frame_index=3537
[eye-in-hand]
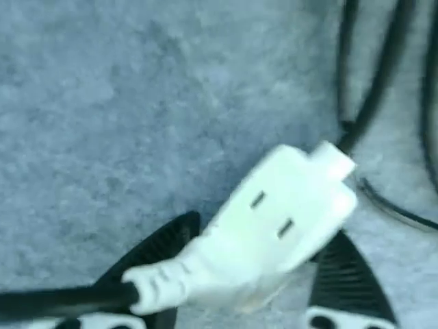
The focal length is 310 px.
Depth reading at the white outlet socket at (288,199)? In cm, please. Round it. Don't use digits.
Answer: ten centimetres
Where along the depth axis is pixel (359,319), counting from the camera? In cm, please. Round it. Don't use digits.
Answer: eight centimetres
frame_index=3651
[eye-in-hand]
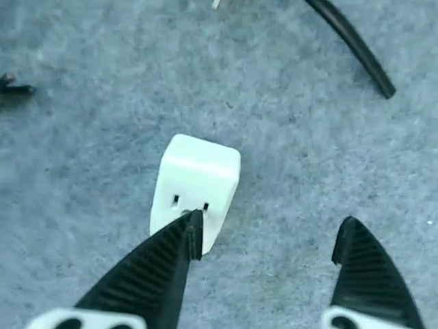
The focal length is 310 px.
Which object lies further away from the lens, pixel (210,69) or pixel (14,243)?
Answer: pixel (14,243)
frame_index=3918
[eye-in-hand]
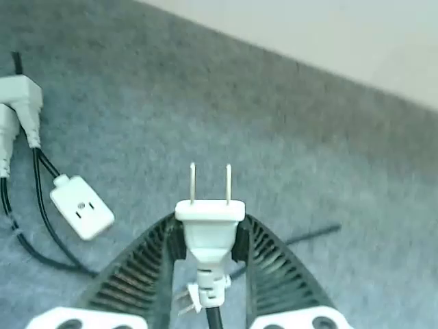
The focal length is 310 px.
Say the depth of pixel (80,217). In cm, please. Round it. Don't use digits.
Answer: twenty-six centimetres
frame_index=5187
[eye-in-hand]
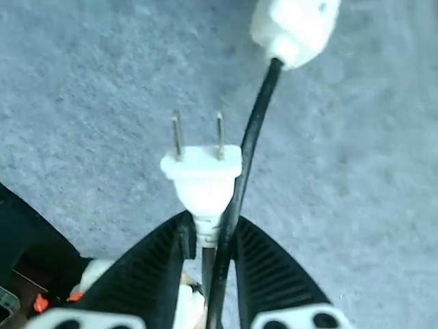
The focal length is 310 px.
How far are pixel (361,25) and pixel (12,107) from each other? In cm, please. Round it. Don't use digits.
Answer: twenty centimetres
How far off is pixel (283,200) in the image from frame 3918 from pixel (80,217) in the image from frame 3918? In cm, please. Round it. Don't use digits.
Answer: nineteen centimetres
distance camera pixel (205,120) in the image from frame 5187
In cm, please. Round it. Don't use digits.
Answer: eighteen centimetres
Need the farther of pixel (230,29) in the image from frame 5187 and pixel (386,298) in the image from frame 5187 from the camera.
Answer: pixel (386,298) in the image from frame 5187
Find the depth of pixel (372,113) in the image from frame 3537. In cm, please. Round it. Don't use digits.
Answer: nine centimetres
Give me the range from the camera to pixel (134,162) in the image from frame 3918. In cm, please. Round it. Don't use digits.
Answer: twenty-nine centimetres
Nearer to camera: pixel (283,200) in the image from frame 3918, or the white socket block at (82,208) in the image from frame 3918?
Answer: the white socket block at (82,208) in the image from frame 3918
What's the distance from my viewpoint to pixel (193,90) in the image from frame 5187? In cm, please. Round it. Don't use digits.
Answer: seventeen centimetres
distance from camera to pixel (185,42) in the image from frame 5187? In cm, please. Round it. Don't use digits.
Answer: sixteen centimetres
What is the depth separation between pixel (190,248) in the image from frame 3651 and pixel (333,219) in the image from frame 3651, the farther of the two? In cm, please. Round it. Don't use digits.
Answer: three centimetres
